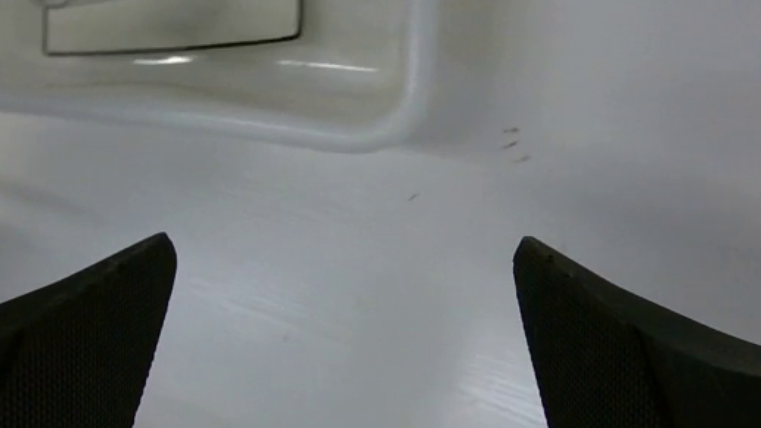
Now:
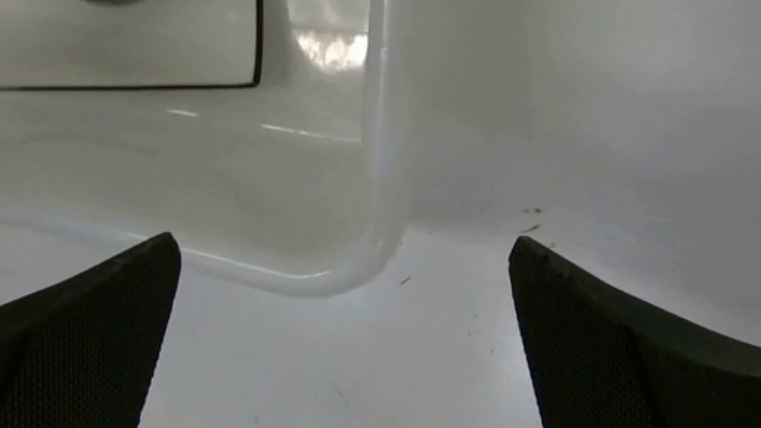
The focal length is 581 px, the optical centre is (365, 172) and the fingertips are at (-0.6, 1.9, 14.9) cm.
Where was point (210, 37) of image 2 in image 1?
[257, 6]
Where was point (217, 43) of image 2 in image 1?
[264, 9]
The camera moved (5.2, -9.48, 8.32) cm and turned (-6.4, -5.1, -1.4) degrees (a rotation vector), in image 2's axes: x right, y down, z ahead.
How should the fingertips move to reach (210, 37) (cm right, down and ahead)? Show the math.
Match in image 1: (257, 6)
Lens distortion: small
Without the rotation = (257, 6) rotated by (6.4, 5.1, 1.4) degrees = (312, -66)
Shift in y = -66 - 37 = -103 px
Pixels from centre = -66 - 172 = -238 px
Depth = (focal length * move down - pixels from centre * move ahead) / shift = (581 * (-9.48) - (-238) * 8.32) / (-103) = (-5507.88 - (-1980.16)) / (-103) = -3527.72 / (-103) = 34.2 cm
Right of the camera = (x - centre x) * depth / focal length = (210 - 365) * 34.2 / 581 = -9.1 cm
Down from the camera = (y - centre y) * depth / focal length = (37 - 172) * 34.2 / 581 = -7.9 cm
From the fingertips = (right, down, depth) - fingertips = (-9.1, -7.9, 34.2) - (-0.6, 1.9, 14.9) = (-8.5, -9.8, 19.3) cm
Between the fingers? no
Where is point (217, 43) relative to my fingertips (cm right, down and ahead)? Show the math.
Match in image 1: (264, 9)
Lens distortion: small
Without the rotation = (264, 9) rotated by (6.4, 5.1, 1.4) degrees = (319, -63)
Shift in y = -63 - 43 = -106 px
Pixels from centre = -63 - 172 = -235 px
Depth = (focal length * move down - pixels from centre * move ahead) / shift = (581 * (-9.48) - (-235) * 8.32) / (-106) = (-5507.88 - (-1955.2)) / (-106) = -3552.68 / (-106) = 33.5 cm
Right of the camera = (x - centre x) * depth / focal length = (217 - 365) * 33.5 / 581 = -8.5 cm
Down from the camera = (y - centre y) * depth / focal length = (43 - 172) * 33.5 / 581 = -7.4 cm
From the fingertips = (right, down, depth) - fingertips = (-8.5, -7.4, 33.5) - (-0.6, 1.9, 14.9) = (-7.9, -9.3, 18.6) cm
Between the fingers? no
